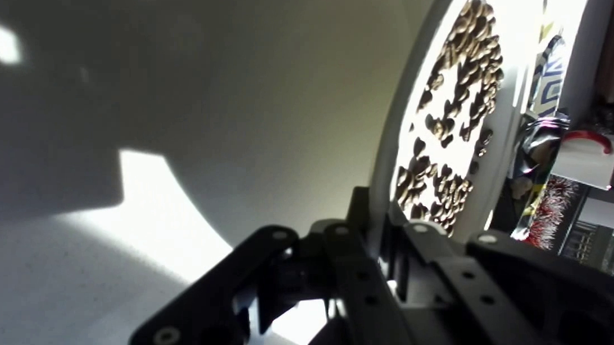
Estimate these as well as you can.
> how far away is the point at (51, 94) from the point at (38, 76)
Measure in millimeters.
5 mm
> camera to the point at (51, 94) distance pls
Measure in millimeters.
96 mm
> Quick one: depth of the point at (344, 122), in millimeters?
201 mm
> Tell me the distance from the viewpoint to the point at (373, 266). Measure in millimeters.
103 mm
> Tell me how far into the scene the point at (38, 76) sits, measured from the camera. Measure in millimeters.
93 mm
> What is the distance between the camera and the point at (271, 52), in millimeters?
151 mm
